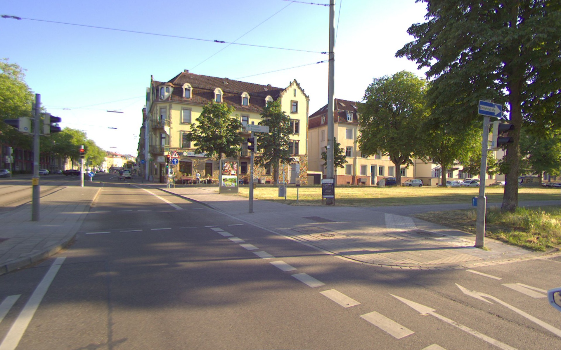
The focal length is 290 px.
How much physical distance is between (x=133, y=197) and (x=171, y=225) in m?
10.1

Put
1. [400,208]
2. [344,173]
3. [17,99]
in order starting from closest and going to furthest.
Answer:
1. [400,208]
2. [17,99]
3. [344,173]

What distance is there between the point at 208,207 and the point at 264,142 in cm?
2018

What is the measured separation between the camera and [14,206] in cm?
1117

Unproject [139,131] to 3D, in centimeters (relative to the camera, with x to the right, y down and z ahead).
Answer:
(-3351, -1017, 6733)

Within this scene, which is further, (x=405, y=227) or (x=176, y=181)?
(x=176, y=181)

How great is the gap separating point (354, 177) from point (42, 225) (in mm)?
52040

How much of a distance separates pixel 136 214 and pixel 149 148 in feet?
137

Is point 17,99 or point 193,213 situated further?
point 17,99

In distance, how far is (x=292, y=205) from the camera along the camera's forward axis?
44.9 feet

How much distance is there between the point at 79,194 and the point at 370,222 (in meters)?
15.5

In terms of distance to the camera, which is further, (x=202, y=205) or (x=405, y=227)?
(x=202, y=205)

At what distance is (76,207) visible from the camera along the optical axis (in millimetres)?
11116

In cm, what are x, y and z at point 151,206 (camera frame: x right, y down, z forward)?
(-586, 127, 1285)

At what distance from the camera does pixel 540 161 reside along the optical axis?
196 feet

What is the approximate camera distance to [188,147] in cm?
4240

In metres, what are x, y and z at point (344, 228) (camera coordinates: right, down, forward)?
(1.82, 1.46, 8.45)

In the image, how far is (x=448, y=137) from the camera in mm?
11457

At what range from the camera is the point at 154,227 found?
8.14m

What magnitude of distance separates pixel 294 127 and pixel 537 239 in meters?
47.7

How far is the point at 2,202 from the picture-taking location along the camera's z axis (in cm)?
1249

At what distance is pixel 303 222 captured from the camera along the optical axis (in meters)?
9.42

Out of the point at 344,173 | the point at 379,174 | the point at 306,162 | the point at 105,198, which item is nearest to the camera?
the point at 105,198
